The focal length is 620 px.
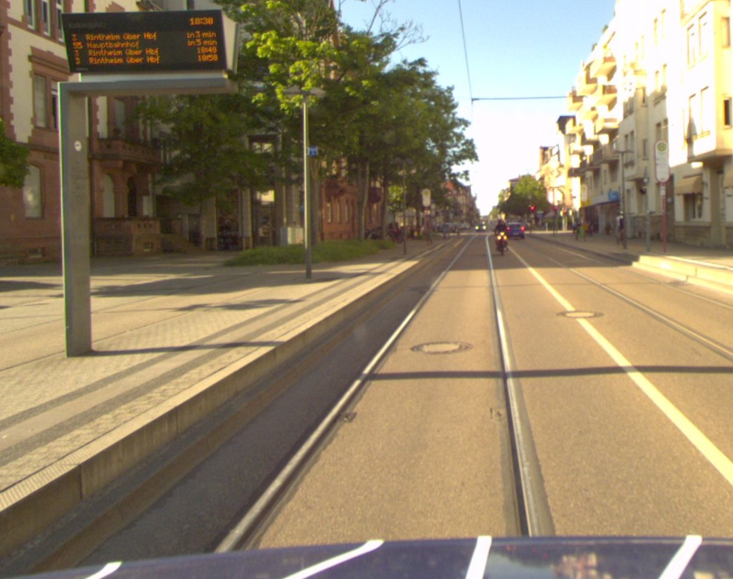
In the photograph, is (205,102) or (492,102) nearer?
(205,102)

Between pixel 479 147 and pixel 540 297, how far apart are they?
49671mm

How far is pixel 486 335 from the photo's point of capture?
9031mm

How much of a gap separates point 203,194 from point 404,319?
86.5ft

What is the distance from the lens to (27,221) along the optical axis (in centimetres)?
2772

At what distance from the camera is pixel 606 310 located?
1066 cm

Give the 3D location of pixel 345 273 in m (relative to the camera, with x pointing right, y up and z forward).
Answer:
(-0.41, 0.48, 17.90)

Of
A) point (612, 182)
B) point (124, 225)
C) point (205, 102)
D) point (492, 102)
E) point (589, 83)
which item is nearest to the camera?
point (205, 102)

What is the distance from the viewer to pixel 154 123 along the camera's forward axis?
1443 inches

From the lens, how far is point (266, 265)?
23.1 m

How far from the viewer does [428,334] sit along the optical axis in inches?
372

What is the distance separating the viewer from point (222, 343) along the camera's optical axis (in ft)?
26.2

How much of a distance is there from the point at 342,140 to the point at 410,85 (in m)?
6.53

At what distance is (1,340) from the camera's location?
10.1 m

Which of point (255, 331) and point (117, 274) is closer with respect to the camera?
point (255, 331)

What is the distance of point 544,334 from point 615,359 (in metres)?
1.90

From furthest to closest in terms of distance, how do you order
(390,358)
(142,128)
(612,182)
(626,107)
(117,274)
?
(612,182) → (626,107) → (142,128) → (117,274) → (390,358)

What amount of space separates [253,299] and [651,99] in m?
33.0

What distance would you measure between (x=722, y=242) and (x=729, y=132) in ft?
18.2

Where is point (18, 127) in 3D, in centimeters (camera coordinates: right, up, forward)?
(-1326, 652, 2702)

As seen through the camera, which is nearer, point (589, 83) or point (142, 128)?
point (142, 128)

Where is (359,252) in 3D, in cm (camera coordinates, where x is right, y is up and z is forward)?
(-5, 175, 2894)

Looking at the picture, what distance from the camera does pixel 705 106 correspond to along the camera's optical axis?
987 inches
